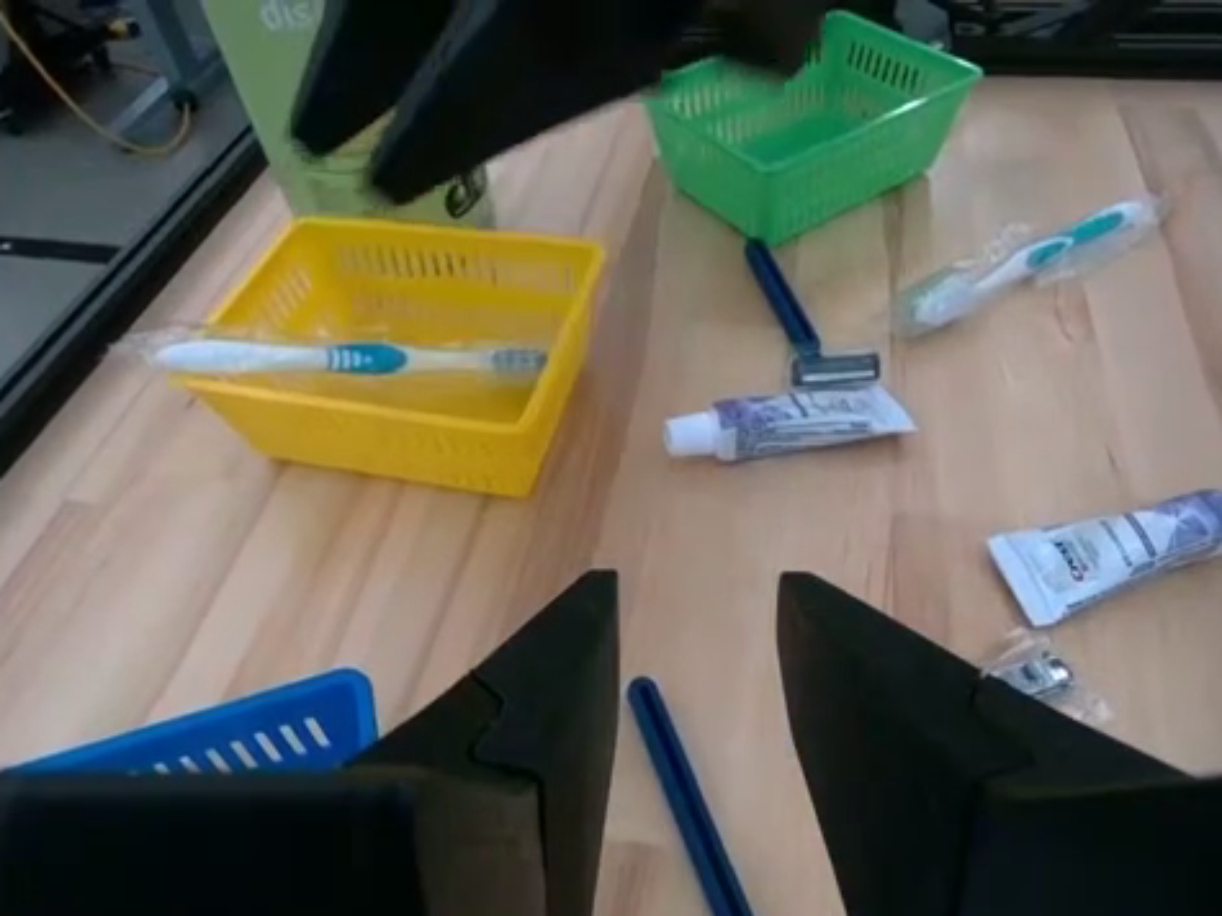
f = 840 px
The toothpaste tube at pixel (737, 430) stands 2.3 centimeters high.
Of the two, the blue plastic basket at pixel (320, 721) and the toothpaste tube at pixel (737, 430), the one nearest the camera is the blue plastic basket.
